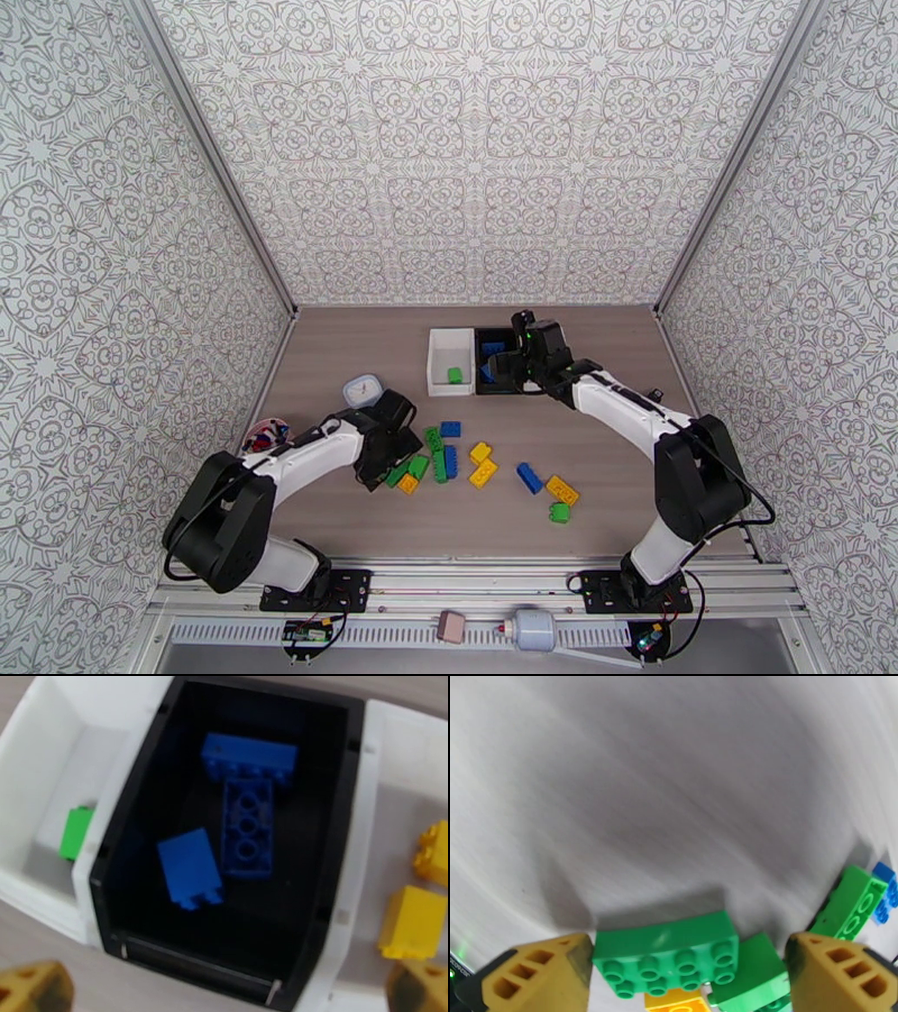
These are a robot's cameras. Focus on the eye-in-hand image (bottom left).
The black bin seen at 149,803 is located 13.8 cm from the end effector's fingertips.
